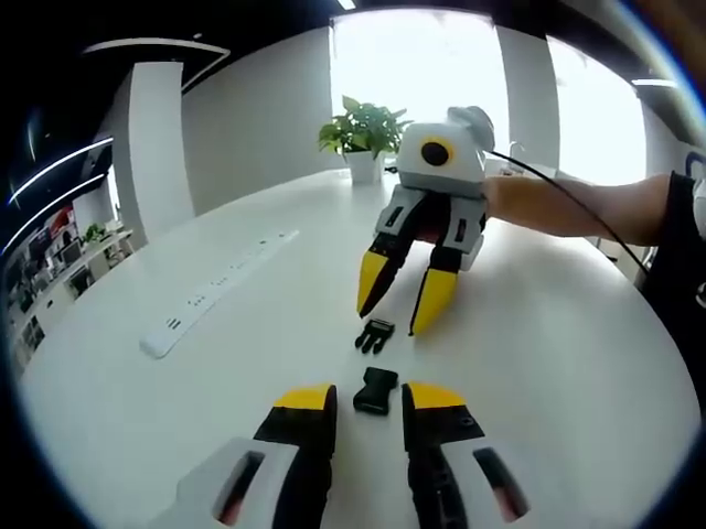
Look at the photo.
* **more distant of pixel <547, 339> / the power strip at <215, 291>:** power strip at <215, 291>
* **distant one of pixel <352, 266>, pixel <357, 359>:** pixel <352, 266>
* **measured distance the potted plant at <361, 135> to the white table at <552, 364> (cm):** 82.7
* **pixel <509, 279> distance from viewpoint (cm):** 22.4
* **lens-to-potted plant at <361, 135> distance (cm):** 71.1
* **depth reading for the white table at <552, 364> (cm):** 12.3
